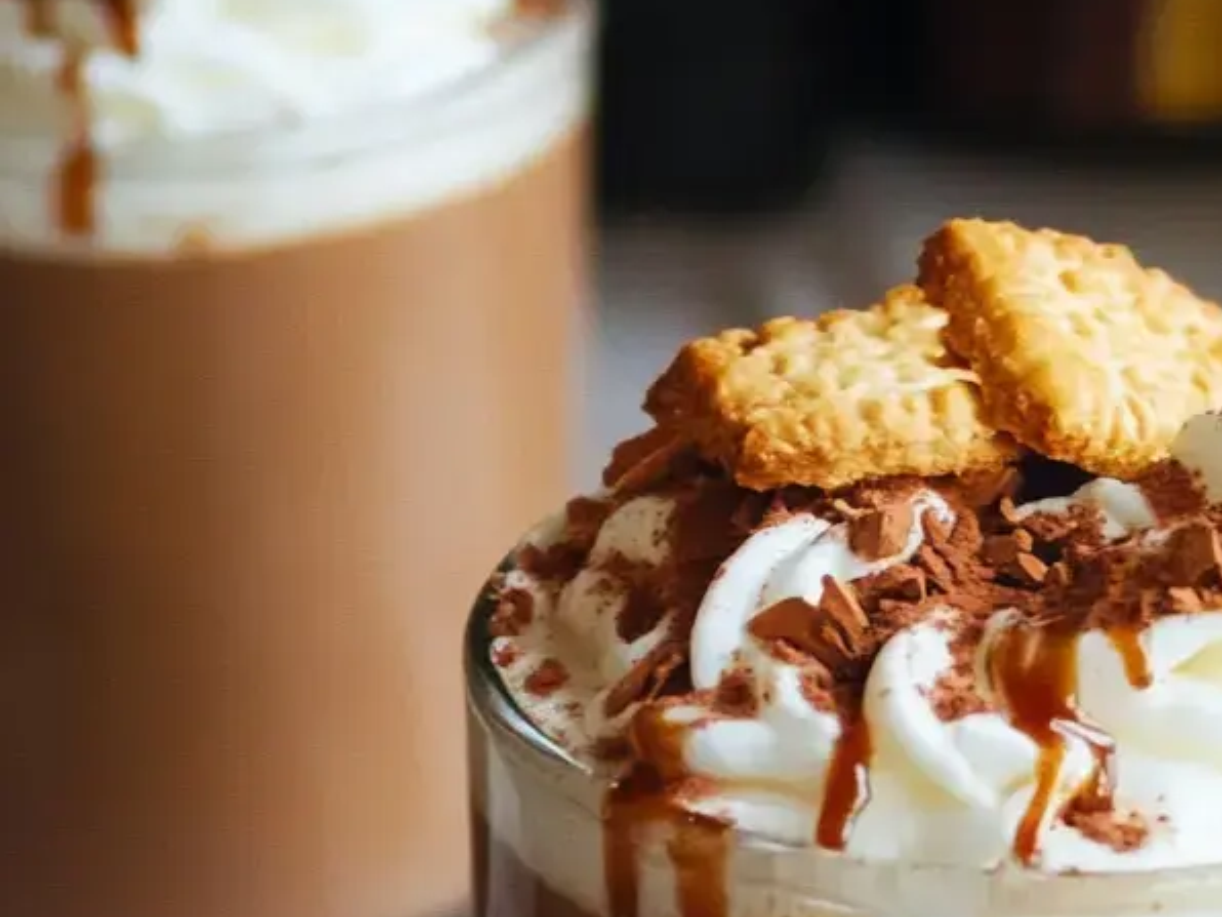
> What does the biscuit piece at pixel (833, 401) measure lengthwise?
Looks like 2.5 cm.
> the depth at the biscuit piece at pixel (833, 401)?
Maybe 40.1 cm.
